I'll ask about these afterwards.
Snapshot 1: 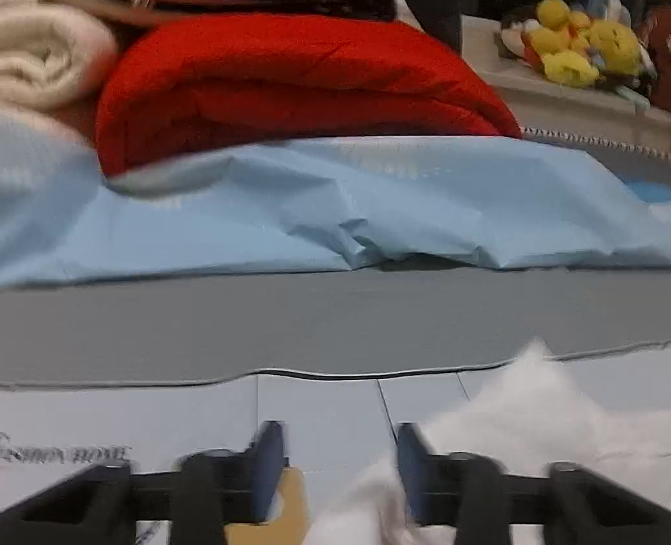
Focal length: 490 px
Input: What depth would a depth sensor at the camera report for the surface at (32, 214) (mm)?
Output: 586 mm
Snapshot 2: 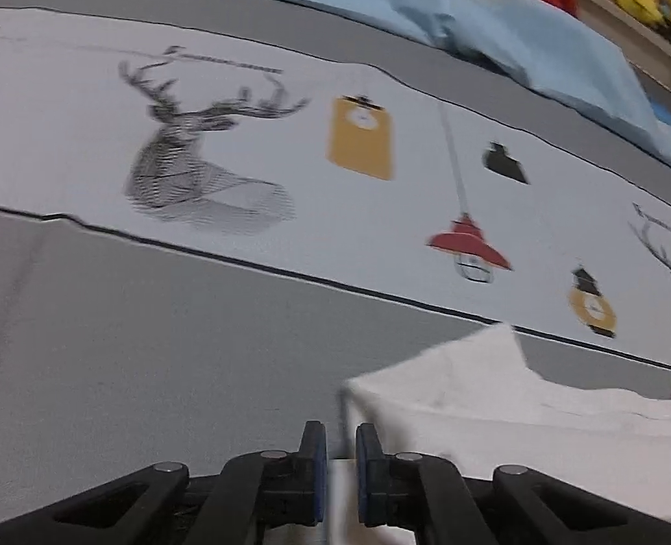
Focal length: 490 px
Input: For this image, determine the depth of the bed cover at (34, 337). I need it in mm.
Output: 235 mm
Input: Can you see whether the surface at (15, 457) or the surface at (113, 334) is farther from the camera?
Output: the surface at (113, 334)
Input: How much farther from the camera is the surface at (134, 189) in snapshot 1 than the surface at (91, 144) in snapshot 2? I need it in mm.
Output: 329 mm
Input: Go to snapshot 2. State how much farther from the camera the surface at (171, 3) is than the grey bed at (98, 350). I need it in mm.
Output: 278 mm
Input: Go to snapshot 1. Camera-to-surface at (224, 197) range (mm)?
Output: 695 mm
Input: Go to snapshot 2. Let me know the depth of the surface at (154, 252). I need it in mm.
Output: 295 mm
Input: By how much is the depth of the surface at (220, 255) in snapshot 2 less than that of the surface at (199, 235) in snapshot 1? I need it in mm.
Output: 375 mm
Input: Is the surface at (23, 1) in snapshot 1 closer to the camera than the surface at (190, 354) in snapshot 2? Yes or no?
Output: no
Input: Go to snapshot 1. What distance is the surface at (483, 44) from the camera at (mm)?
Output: 1782 mm
